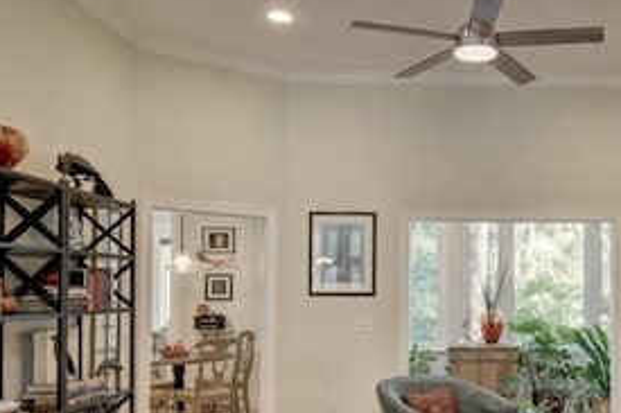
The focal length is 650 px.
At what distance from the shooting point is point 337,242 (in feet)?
19.5

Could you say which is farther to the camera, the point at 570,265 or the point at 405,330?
the point at 570,265

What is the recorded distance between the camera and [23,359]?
159 inches

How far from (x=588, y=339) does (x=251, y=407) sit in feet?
13.3

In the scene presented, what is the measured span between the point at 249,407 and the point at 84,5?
15.6 ft

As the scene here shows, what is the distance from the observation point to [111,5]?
16.0 ft

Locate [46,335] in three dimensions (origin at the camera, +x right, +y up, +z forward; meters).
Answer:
(-1.53, -0.79, 4.15)

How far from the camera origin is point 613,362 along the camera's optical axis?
5447mm

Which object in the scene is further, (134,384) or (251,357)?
(251,357)

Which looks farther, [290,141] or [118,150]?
[290,141]

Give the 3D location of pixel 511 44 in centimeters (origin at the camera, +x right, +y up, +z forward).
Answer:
(102, 81, 320)

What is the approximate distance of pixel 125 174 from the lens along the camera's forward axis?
17.0 ft

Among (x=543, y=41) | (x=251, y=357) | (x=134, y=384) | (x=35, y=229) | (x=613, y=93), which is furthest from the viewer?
(x=251, y=357)

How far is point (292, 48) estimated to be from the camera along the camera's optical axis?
5.46 meters

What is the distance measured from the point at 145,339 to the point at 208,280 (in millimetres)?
3429

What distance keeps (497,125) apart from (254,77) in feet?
7.26

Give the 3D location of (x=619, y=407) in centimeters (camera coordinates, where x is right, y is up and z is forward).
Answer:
(281, -183, 537)

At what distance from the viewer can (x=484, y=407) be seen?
403cm

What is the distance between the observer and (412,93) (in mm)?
5985

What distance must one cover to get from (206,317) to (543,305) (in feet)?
13.4

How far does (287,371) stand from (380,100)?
2.60m

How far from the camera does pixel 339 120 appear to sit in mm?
6051

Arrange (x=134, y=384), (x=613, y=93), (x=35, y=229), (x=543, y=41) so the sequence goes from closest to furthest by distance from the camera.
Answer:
(x=543, y=41)
(x=35, y=229)
(x=134, y=384)
(x=613, y=93)
